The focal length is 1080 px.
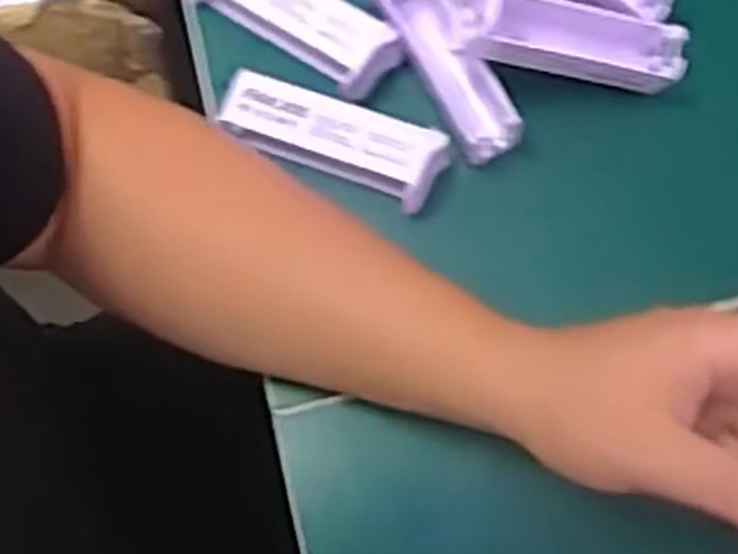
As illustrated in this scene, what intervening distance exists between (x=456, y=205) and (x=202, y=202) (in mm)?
131

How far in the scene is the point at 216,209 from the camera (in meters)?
0.453

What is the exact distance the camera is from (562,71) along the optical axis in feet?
1.636

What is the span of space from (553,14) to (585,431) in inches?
8.26

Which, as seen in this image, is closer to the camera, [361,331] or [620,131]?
[361,331]

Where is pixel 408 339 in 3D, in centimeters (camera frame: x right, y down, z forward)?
(1.6, 2.5, 43.5)

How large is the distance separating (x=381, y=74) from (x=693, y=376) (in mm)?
226

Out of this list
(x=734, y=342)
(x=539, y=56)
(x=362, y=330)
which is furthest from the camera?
(x=539, y=56)

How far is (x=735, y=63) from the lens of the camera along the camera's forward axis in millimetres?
518

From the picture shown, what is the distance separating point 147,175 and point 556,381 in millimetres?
188

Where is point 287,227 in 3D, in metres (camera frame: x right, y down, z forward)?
(-0.034, -0.021, 0.452)

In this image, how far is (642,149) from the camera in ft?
1.701

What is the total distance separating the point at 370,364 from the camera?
447mm

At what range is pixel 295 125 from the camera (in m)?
0.501

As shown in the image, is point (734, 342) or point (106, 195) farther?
point (106, 195)

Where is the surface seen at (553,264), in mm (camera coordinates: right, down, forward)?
(88, -6, 514)

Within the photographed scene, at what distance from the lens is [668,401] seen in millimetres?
384

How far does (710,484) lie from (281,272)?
0.623 feet

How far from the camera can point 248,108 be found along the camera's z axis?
508mm

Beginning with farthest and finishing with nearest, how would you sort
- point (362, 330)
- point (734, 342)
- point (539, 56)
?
1. point (539, 56)
2. point (362, 330)
3. point (734, 342)

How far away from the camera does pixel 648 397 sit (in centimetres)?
38.5

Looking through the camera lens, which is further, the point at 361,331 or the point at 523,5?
the point at 523,5

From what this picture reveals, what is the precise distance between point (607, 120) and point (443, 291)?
0.143 metres
